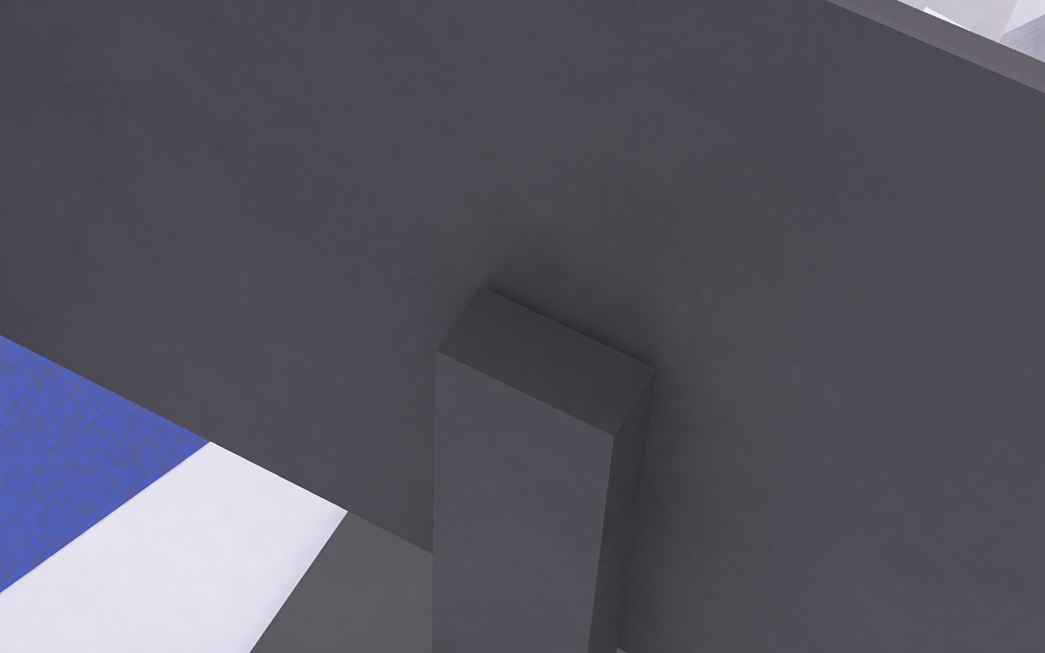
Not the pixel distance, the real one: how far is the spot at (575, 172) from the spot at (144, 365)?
The distance is about 0.253 m.
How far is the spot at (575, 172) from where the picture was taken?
Somewhere near 0.644 m.
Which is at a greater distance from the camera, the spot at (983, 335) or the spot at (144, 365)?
The spot at (144, 365), it's more distant.
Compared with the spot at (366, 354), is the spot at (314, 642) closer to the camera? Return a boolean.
False
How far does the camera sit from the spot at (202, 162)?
0.733 m or so.
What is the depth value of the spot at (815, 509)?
Maybe 0.704 m.
